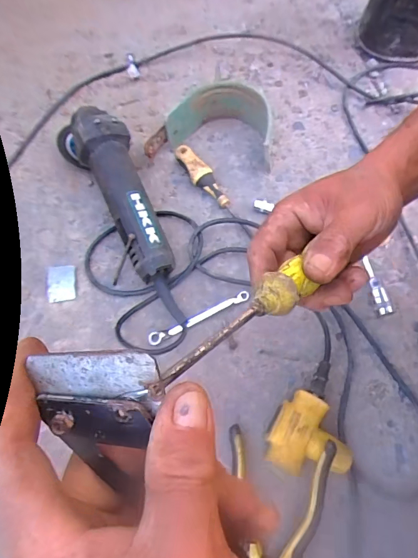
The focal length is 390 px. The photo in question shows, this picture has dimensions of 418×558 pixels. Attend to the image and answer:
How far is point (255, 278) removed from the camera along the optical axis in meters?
0.266

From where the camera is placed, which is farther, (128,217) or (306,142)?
(306,142)

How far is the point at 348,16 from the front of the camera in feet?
2.552

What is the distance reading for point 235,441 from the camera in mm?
427

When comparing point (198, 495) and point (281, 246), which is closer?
point (198, 495)

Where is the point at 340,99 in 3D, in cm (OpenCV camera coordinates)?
(22.3, -30.4, 66.8)

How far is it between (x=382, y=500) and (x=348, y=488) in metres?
0.037

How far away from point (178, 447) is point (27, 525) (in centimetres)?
5.3

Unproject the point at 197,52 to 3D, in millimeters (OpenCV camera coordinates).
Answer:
(-21, -407, 711)

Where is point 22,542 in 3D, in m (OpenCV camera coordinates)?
(-0.059, 0.083, 0.124)

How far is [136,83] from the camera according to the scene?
2.260ft

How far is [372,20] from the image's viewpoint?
670 mm

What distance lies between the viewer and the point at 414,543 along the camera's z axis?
1.345 ft

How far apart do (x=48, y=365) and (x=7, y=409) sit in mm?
21

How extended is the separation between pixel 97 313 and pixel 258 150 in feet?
1.152

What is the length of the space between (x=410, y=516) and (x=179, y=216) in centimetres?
45.2

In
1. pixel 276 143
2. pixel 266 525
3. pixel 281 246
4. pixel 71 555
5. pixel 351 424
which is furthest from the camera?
pixel 276 143

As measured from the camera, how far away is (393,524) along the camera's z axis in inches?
16.40

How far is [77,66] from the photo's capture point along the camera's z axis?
0.703 m

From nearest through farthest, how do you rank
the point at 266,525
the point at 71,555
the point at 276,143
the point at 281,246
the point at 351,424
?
the point at 71,555
the point at 281,246
the point at 266,525
the point at 351,424
the point at 276,143

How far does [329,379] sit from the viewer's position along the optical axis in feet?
1.562

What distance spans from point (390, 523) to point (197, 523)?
0.399 meters

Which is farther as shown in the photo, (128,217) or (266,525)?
(128,217)
